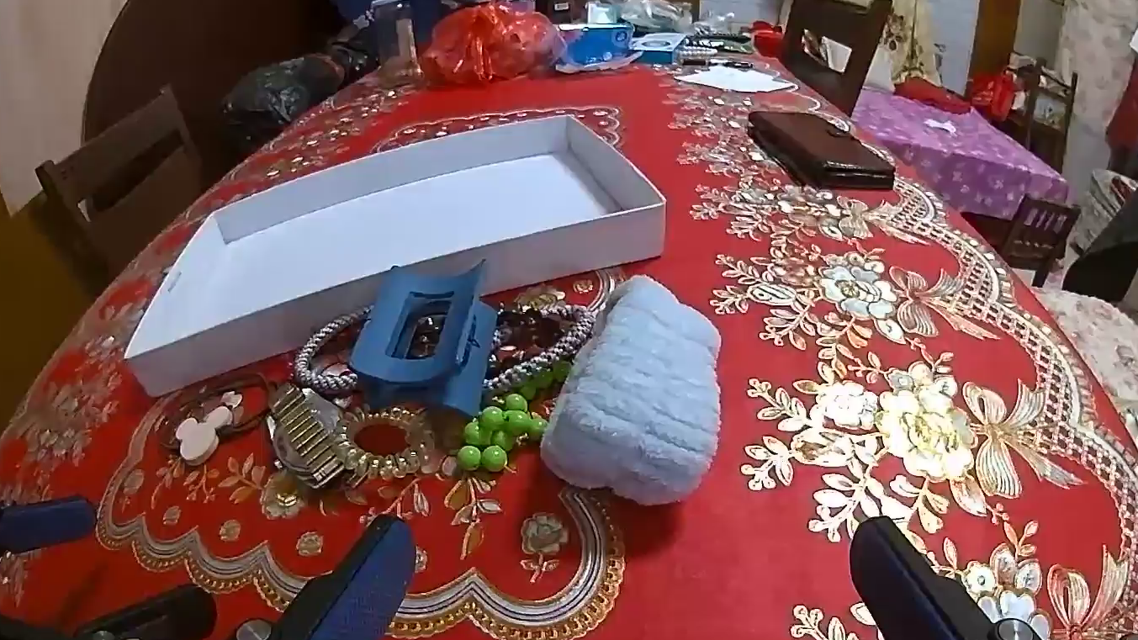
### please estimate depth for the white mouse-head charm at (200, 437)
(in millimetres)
190 mm

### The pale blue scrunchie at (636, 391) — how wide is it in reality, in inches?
2.0 in

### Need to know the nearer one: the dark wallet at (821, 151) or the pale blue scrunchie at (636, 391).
the pale blue scrunchie

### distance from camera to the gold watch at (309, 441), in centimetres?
18.0 cm

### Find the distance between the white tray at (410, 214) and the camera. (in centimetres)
34.8 cm

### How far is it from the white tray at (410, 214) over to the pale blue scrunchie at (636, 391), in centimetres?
28.2 cm

